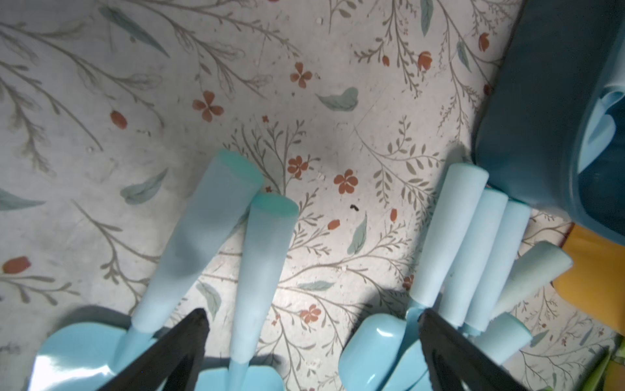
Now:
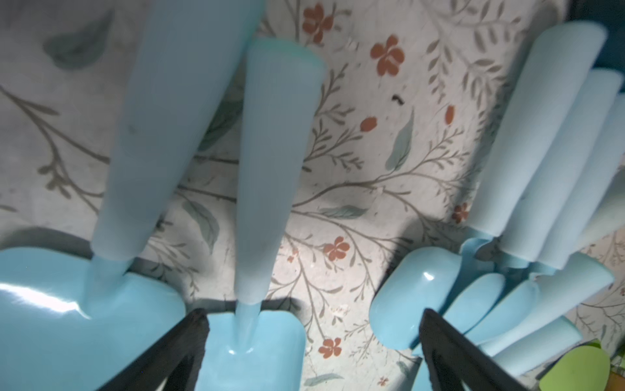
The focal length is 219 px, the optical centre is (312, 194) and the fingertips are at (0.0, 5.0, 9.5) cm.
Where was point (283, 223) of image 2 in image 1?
[268, 300]
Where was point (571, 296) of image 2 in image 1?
[500, 352]
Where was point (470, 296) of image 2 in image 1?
[414, 353]
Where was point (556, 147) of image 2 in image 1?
[467, 242]
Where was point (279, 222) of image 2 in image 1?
[265, 300]
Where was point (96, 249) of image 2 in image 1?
[134, 323]
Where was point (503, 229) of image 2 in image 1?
[434, 301]
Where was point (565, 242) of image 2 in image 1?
[483, 310]
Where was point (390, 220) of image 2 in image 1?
[353, 290]
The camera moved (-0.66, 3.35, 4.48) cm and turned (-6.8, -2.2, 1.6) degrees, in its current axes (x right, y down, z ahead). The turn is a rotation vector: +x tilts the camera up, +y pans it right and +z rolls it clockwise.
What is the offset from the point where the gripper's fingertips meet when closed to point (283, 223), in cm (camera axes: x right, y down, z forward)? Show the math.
Same point in image 1: (268, 300)
Lens distortion: small, but non-square pixels can throw off triangulation
Estimated depth ≈ 9.8 cm
Right of the camera = (x - centre x) · depth / focal length = (283 - 312) · 9.8 / 219 = -1.3 cm
Down from the camera = (y - centre y) · depth / focal length = (223 - 194) · 9.8 / 219 = 1.3 cm
From the fingertips = (right, down, depth) - fingertips = (-1.3, 1.3, 9.8) - (0.0, 5.0, 9.5) = (-1.3, -3.7, 0.3) cm
Would the fingertips close on that exact spot? no
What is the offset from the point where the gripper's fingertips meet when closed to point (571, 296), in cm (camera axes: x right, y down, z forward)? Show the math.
Same point in image 1: (500, 352)
Lens distortion: small
Corrected for the turn = (500, 352) rotated by (6.8, 2.2, -1.6) degrees = (504, 315)
Parallax in x = 504 - 571 = -67 px
Pixels from centre = 504 - 312 = 192 px
Depth = (focal length · move right - pixels from centre · move ahead) / parallax = (219 · (-0.66) - 192 · 4.48) / (-67) = (-144.54 - 860.16) / (-67) = -1004.7 / (-67) = 15.0 cm
Right of the camera ≈ 17.8 cm
Down from the camera ≈ 6.5 cm
From the fingertips = (right, down, depth) - fingertips = (17.8, 6.5, 15.0) - (0.0, 5.0, 9.5) = (17.8, 1.5, 5.5) cm
Would the fingertips close on that exact spot? no
